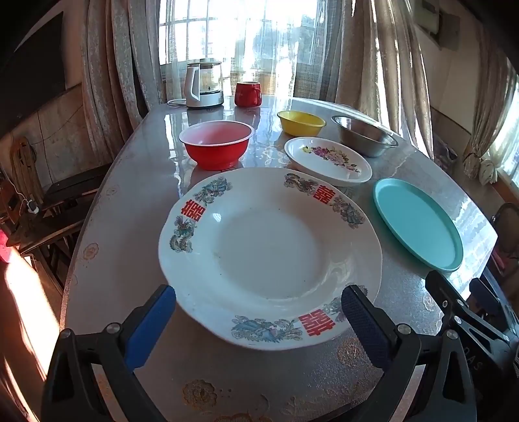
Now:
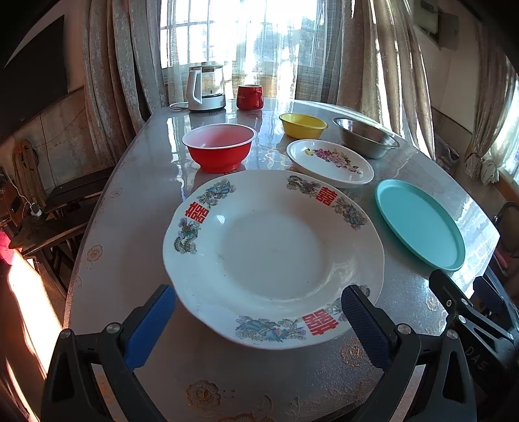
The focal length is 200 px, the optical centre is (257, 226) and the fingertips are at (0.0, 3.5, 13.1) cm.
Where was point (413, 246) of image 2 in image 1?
[411, 246]
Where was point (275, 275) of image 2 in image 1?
[272, 274]
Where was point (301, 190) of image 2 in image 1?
[299, 188]
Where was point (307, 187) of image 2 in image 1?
[305, 185]
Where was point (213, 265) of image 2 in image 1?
[209, 263]
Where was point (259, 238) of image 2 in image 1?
[256, 236]
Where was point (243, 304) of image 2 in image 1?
[239, 303]
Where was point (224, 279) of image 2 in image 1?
[220, 278]
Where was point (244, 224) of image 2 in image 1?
[240, 222]
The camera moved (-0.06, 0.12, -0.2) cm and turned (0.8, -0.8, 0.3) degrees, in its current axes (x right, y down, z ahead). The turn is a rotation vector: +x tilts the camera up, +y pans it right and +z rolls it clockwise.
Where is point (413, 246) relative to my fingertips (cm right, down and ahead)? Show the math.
Match in image 1: (411, 246)
Lens distortion: too large to triangulate
Estimated depth ≈ 21.0 cm
Right of the camera ≈ 21.3 cm
Down from the camera ≈ 2.7 cm
From the fingertips = (right, down, depth) − fingertips = (21.3, 2.7, 21.0) − (0.0, 3.5, 13.1) = (21.3, -0.8, 7.9) cm
Between the fingers? no
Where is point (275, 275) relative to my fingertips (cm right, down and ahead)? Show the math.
Match in image 1: (272, 274)
Lens distortion: small
Corrected for the turn = (272, 274) rotated by (-0.8, 0.8, -0.3) degrees = (275, 277)
Disparity in y = 277 − 275 = 2 px, too small to triangulate
Estimated depth ≈ 17.4 cm
Right of the camera = (x − centre x) × depth ÷ focal length = (275 − 257) × 17.4 ÷ 200 = 1.6 cm
Down from the camera = (y − centre y) × depth ÷ focal length = (275 − 226) × 17.4 ÷ 200 = 4.3 cm
From the fingertips = (right, down, depth) − fingertips = (1.6, 4.3, 17.4) − (0.0, 3.5, 13.1) = (1.6, 0.8, 4.3) cm
Between the fingers? no
